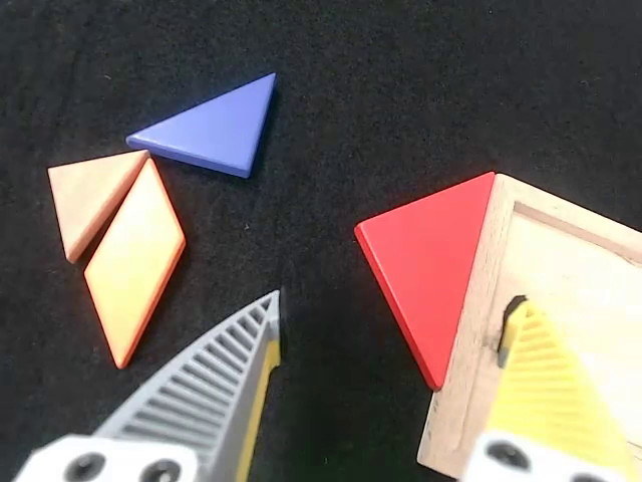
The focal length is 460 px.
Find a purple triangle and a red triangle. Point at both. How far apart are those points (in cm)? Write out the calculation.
Purple triangle: at (215, 132), depth: about 18.4 cm
Red triangle: at (427, 262), depth: about 17.5 cm
Difference in the image plane: about 9.8 cm
Depth difference = 18.4 - 17.5 = 0.9 cm
Total distance = sqrt(difference in the image plane^2 + depth difference^2) = sqrt(9.8^2 + 0.9^2) = 9.8 cm
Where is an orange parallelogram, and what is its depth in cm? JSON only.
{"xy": [133, 255], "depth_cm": 16.1}
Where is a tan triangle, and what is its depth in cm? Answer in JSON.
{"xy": [88, 191], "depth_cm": 16.6}
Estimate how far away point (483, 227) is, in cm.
18.4
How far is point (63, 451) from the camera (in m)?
0.07
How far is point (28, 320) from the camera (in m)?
0.15
